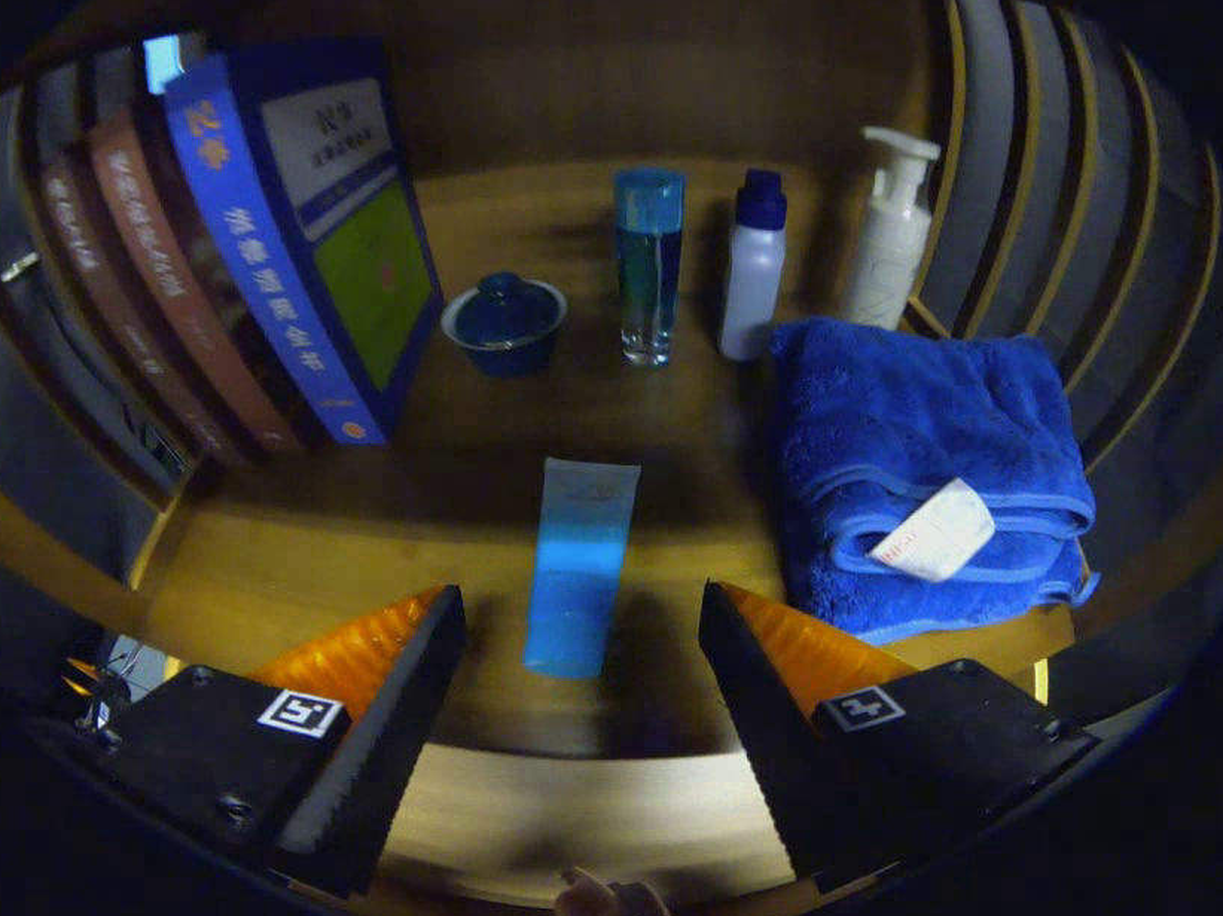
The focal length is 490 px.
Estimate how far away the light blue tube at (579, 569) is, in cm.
23.7
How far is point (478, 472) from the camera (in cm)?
28.1
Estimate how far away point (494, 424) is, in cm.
30.9
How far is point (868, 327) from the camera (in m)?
0.227
